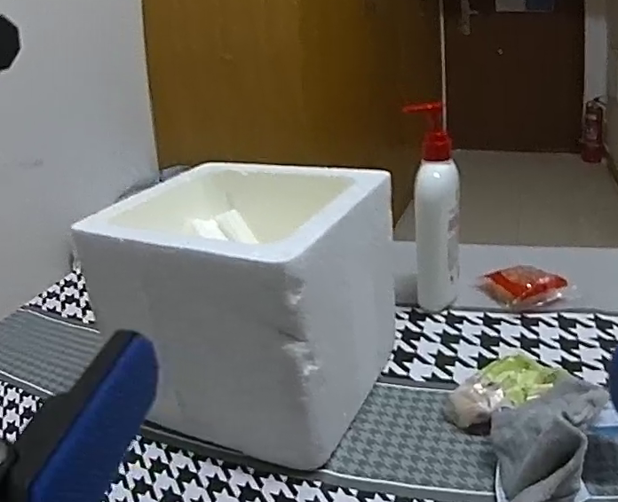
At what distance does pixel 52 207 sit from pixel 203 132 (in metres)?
0.574

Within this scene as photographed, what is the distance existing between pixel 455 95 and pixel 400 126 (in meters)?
1.391

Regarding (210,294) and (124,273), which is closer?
(210,294)

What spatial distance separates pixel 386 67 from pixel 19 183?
1.690 metres

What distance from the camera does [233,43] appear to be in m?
1.588

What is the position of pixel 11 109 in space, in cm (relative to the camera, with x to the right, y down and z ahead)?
(-79.7, -33.9, 124.6)

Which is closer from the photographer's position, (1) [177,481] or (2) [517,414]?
(2) [517,414]

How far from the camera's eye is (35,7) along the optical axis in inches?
48.89

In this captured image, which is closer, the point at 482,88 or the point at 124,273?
the point at 124,273

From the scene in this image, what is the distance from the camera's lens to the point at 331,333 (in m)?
0.338

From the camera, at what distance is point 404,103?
2.746 m

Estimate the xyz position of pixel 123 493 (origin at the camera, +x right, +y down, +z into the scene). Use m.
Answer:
(-0.132, 0.171, 0.340)

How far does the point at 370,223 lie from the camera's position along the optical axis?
387 millimetres

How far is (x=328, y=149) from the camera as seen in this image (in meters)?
1.784

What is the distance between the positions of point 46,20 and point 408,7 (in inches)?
79.38

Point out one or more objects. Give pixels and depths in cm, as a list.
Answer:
- soft knit grey sock (538, 467): 27.2 cm
- smooth plastic pump bottle (438, 228): 49.1 cm

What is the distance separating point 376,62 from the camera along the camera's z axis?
7.293 ft

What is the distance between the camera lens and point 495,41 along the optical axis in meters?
3.541
